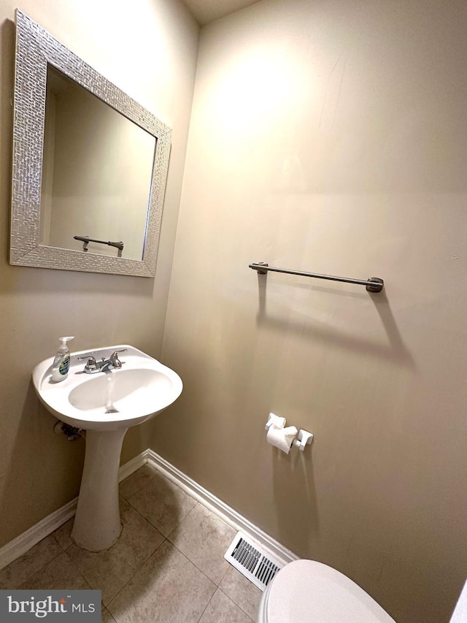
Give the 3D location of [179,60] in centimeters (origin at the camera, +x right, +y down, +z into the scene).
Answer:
(-26, -120, 115)

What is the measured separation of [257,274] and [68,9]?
1.09 m

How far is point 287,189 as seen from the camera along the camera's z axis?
1.05 meters

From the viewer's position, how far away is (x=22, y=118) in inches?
29.2

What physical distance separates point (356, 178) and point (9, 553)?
2.05 metres

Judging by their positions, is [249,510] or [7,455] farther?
[249,510]

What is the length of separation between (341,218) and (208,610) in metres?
1.66

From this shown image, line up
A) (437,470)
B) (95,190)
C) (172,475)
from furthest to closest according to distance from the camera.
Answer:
(172,475)
(95,190)
(437,470)

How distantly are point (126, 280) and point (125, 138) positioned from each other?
618 millimetres

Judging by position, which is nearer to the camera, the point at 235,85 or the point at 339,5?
the point at 339,5

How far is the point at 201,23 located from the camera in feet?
3.93

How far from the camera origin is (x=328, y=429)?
1021 mm

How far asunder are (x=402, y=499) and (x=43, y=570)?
1459 millimetres

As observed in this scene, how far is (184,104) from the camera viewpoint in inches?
48.5

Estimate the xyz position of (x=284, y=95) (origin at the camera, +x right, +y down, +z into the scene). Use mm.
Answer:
(216, -920, 1030)

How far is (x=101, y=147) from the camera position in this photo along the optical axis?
1000 mm

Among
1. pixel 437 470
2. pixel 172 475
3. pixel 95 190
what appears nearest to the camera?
pixel 437 470

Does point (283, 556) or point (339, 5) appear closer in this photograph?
point (339, 5)

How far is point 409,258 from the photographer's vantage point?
33.4 inches

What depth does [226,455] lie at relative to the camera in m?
1.30

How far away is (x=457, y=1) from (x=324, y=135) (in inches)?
18.8

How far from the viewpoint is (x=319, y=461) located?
3.44 ft

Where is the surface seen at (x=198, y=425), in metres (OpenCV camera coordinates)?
(-0.20, 0.65, 1.39)
